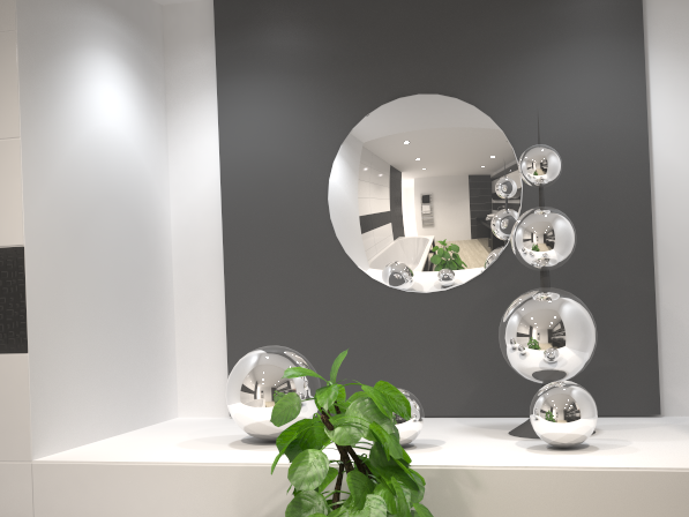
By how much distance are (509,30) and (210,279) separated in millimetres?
1255

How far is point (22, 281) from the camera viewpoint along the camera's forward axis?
2652mm

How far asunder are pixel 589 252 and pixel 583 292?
0.12 m

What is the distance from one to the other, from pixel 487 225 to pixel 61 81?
1.31m

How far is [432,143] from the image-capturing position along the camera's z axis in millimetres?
3137

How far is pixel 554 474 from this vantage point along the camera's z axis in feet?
7.38

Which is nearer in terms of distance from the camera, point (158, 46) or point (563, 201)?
point (563, 201)

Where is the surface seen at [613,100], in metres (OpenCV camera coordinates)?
(0.79, -0.46, 3.02)

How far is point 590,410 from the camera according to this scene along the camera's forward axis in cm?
244

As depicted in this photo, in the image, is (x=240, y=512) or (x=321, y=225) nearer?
(x=240, y=512)

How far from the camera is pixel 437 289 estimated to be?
3.16 metres

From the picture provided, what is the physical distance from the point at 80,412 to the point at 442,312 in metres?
1.12

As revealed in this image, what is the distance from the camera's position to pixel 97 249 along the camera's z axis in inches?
118

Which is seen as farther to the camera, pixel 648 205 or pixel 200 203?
pixel 200 203

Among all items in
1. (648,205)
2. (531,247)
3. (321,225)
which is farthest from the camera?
(321,225)

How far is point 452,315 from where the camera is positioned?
315 cm

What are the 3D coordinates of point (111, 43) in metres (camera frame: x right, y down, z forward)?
(-0.71, -0.66, 3.14)

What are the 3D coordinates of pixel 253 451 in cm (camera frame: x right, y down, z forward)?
(-24, 50, 264)

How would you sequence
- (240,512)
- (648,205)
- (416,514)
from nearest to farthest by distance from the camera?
(416,514), (240,512), (648,205)

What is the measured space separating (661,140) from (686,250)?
333 millimetres

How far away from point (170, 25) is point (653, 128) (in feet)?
5.32

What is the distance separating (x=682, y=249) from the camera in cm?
298

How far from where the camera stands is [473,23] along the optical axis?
3148 millimetres
